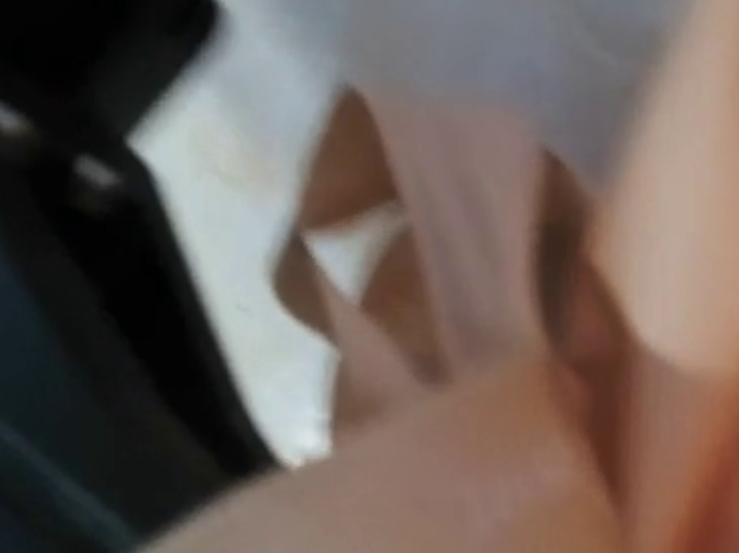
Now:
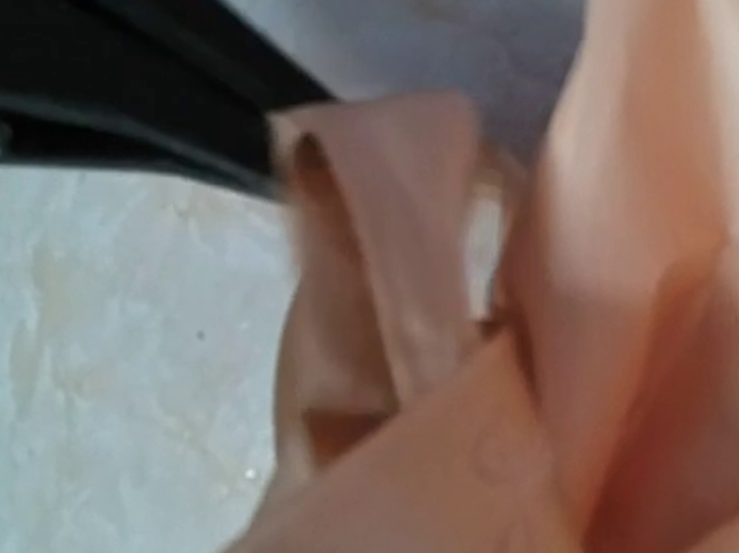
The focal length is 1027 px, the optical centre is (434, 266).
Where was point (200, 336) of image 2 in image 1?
[240, 309]
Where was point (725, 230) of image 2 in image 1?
out of view
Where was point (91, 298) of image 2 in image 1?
hidden
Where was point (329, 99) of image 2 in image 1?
moved
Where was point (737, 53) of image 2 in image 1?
out of view
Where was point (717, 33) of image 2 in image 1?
out of view
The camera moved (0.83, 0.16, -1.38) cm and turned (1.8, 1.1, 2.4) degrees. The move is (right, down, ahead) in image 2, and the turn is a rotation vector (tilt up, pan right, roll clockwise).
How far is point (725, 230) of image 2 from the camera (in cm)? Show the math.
Match in image 1: out of view, so can't triangulate
Estimated depth ≈ 14.1 cm
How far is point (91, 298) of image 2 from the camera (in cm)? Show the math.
Match in image 1: hidden, so can't triangulate
Estimated depth ≈ 26.0 cm
